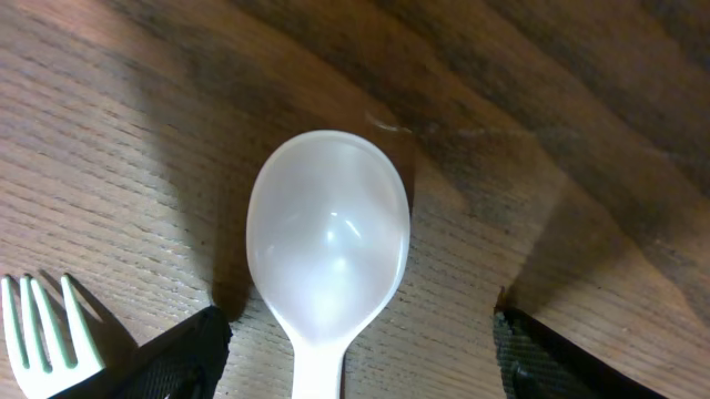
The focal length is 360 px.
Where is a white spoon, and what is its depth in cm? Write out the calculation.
Pixel: (328, 208)
Endpoints: (249, 264), (404, 264)
Span in the image = 404 - 249 = 155 px
True span ~ 3.5 cm
Distance = focal length * true span / span in the image = 360 * 3.5 / 155 = 8.1 cm
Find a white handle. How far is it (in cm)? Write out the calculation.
Pixel: (316, 364)
Endpoints: (294, 373), (341, 376)
Span in the image = sqrt((341 - 294)**2 + (376 - 373)**2) = 47 px
True span ~ 1.3 cm
Distance = focal length * true span / span in the image = 360 * 1.3 / 47 = 10.0 cm
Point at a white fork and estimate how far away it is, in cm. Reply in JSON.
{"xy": [42, 377], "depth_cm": 9.5}
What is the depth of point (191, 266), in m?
0.088
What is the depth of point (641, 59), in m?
0.061
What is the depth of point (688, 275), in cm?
8.8
